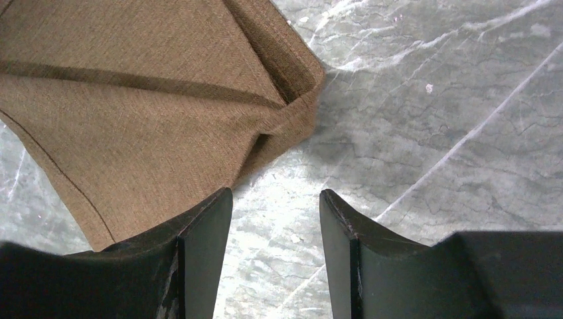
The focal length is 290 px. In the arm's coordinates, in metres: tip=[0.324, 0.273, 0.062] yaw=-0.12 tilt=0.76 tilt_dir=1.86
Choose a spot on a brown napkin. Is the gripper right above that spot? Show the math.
Brown napkin: pixel (159, 91)
Where the gripper would land: (305, 173)
Offset right in the picture ≈ -0.113 m
Offset up in the picture ≈ 0.056 m
Picture right, in the arm's axes = (cos(yaw), sin(yaw)) = (cos(-0.12), sin(-0.12)) = (0.993, -0.120)
Picture up, in the arm's axes = (-sin(yaw), cos(yaw)) = (0.120, 0.993)
Move = offset right × picture right + offset up × picture up = -0.113 × (0.993, -0.120) + 0.056 × (0.120, 0.993) = (-0.105, 0.069) m
Goal = tip + move = (0.324, 0.273) + (-0.105, 0.069) = (0.219, 0.342) m
Distance to move = √((-0.105)² + 0.069²) = 0.126 m
Lined up (within 0.02 m)? 0.126 ≥ 0.02, so no
